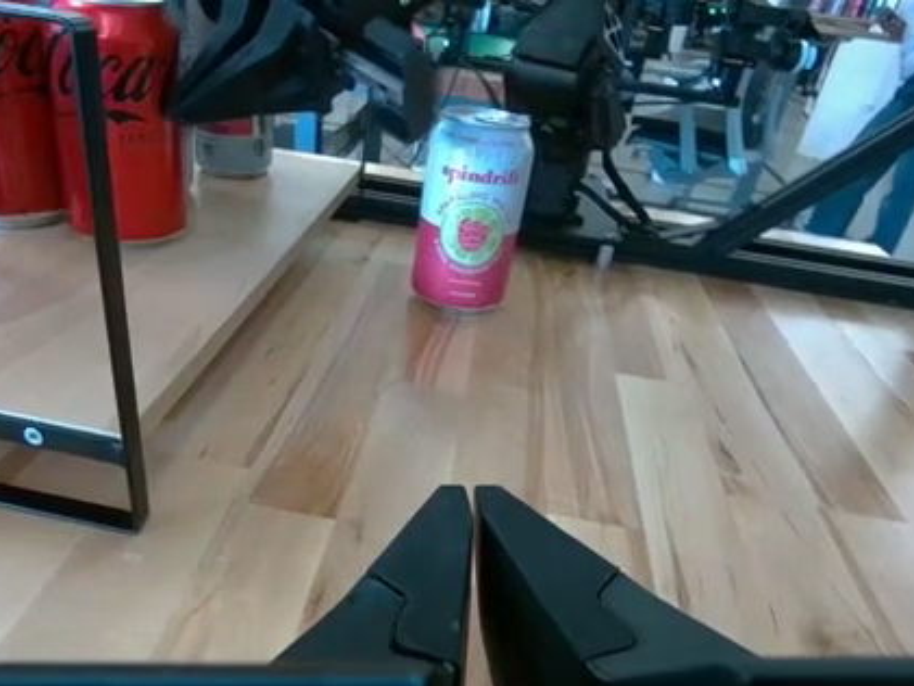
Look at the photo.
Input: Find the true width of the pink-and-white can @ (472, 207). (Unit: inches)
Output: 2.6 inches
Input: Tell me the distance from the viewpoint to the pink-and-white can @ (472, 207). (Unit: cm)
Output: 43.0 centimeters
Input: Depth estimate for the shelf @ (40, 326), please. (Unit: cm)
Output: 30.7 centimeters
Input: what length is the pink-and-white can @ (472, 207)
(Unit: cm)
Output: 12.4 centimeters
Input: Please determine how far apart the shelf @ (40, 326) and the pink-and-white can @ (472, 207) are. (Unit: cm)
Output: 25.0 centimeters
